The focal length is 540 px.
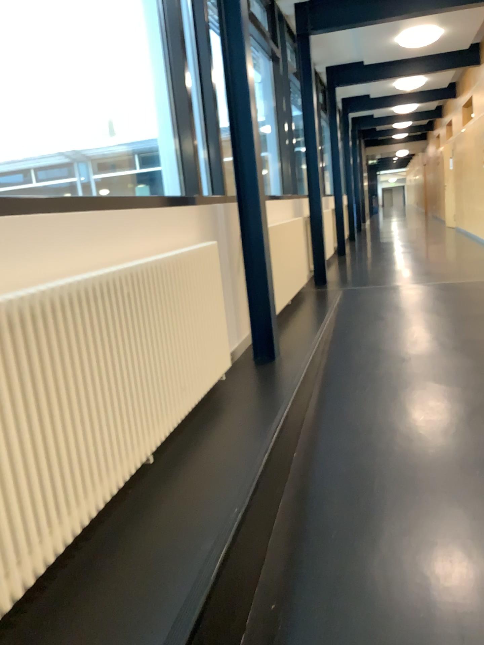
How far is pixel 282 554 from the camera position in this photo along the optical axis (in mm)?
2133

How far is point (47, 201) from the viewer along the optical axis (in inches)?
69.1

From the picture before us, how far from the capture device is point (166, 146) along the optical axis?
319 cm

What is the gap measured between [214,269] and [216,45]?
162 cm

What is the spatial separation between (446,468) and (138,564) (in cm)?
158

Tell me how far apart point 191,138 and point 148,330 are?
1.72 m

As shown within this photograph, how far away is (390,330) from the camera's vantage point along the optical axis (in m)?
4.51

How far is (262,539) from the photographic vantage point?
1927mm

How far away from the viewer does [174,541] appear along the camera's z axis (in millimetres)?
1689

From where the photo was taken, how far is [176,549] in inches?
64.9

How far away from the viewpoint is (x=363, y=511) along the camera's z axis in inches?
91.0

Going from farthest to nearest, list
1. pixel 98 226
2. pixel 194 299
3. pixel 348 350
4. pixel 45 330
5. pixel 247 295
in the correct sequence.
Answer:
pixel 348 350 > pixel 247 295 > pixel 194 299 > pixel 98 226 > pixel 45 330

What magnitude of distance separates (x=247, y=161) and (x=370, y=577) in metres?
2.45

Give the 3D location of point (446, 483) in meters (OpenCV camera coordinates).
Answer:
(0.92, 0.76, 2.42)

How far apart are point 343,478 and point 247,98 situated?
2.29m

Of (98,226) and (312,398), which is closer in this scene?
(98,226)

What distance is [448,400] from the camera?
3.20 meters

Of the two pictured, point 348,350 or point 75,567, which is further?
point 348,350

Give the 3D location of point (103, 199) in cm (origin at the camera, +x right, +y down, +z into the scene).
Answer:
(-53, -45, 210)

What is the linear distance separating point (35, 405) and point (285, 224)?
3798 millimetres

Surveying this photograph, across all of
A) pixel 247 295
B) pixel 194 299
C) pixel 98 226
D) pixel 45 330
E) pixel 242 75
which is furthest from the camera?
pixel 247 295

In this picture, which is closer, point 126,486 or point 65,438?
point 65,438

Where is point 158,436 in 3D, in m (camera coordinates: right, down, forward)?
(-0.34, 0.50, 2.24)
